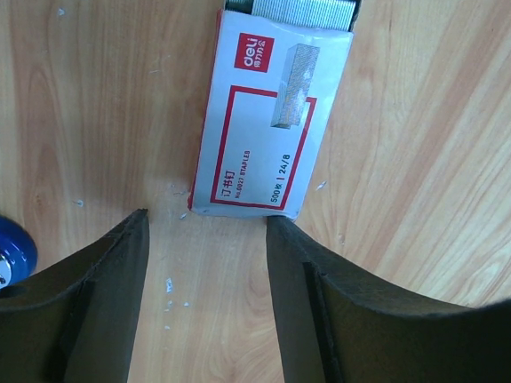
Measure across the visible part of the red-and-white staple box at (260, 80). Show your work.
True span ≈ 3.8 cm
Endpoints: (213, 70), (335, 96)
Apparent span = √((335 - 213)² + (96 - 70)²) = 125 px
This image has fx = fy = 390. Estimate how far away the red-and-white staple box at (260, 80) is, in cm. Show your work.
Distance = focal length · true span / apparent span = 390 · 3.8 / 125 = 11.9 cm
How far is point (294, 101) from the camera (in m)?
0.117
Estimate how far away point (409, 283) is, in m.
0.170
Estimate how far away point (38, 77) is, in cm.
12.6
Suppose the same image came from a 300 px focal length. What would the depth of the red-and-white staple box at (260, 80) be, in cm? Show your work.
Distance = focal length · true span / apparent span = 300 · 3.8 / 125 = 9.1 cm
